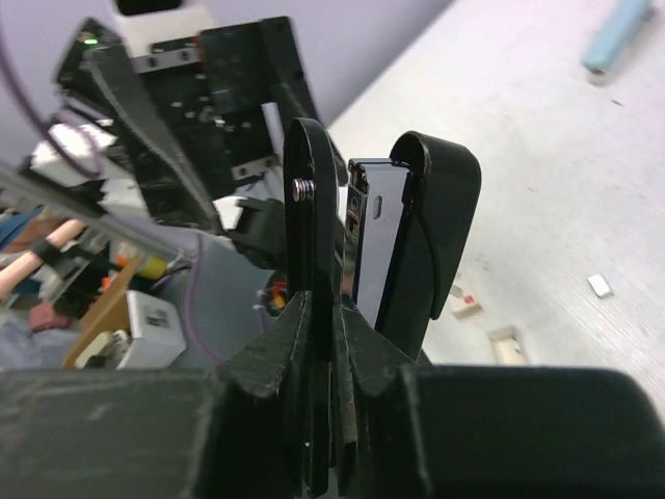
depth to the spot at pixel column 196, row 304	81.1 centimetres.
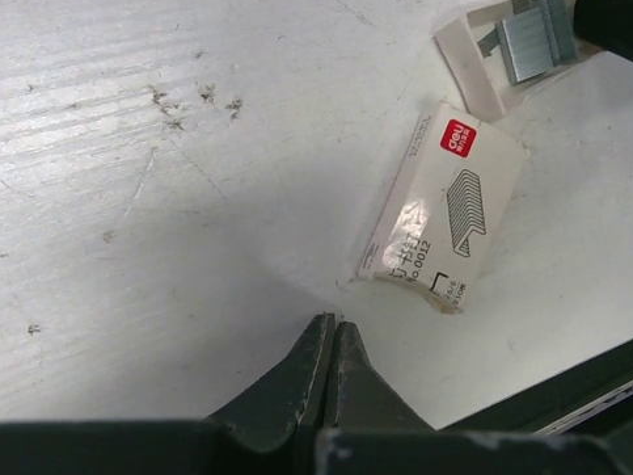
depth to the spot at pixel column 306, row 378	9.6 centimetres.
